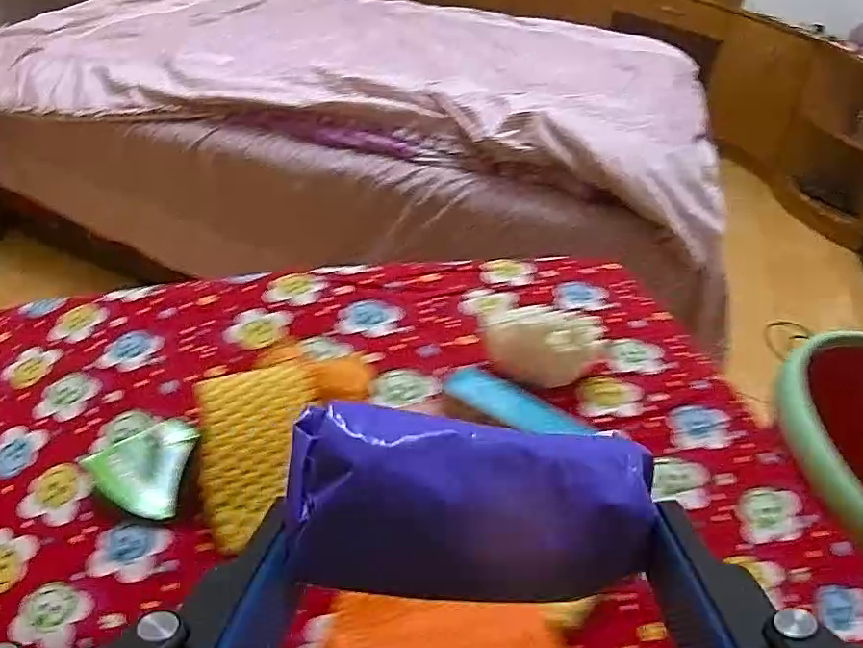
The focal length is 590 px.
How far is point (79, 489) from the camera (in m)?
0.245
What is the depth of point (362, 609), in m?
0.205
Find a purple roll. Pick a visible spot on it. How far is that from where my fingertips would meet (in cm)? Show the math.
Where the fingertips would meet: pixel (483, 508), depth ≈ 13.1 cm
Purple roll: pixel (414, 505), depth ≈ 10.1 cm
Ahead = object depth - fingertip depth = 10.1 - 13.1 = -3.0 cm
Right of the fingertips ≈ -1.2 cm
Down from the fingertips ≈ -0.8 cm
Distance = √(ahead² + right² + down²) = √((-3.0)² + (-1.2)² + (-0.8)²) = 3.3 cm
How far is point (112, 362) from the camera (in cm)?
31.7
